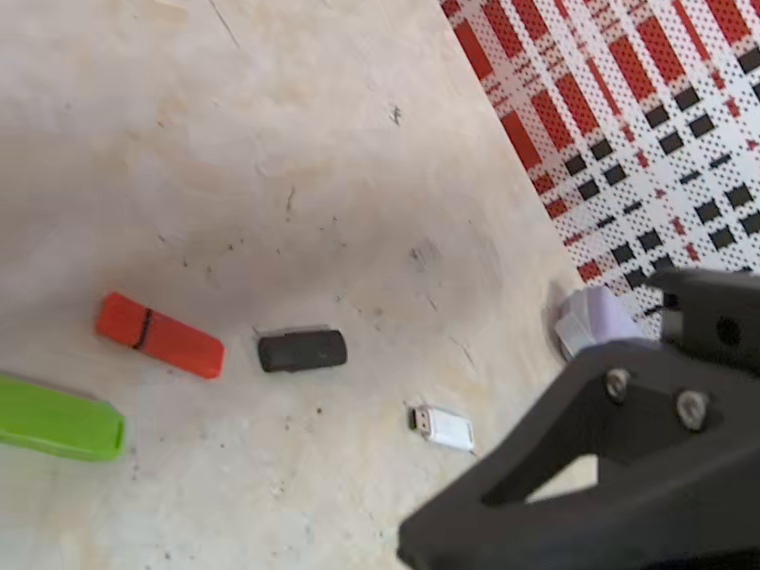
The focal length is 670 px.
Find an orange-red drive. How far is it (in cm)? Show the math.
Location: (135, 325)
Endpoints: (101, 310), (222, 361)
Apparent size = √((222 − 101)² + (361 − 310)²) = 131 px
True size ≈ 5.5 cm
Distance from the camera = focal length × true size / apparent size = 670 × 5.5 / 131 = 28.1 cm
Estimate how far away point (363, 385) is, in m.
0.385
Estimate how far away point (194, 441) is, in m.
0.290
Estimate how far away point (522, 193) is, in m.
0.683
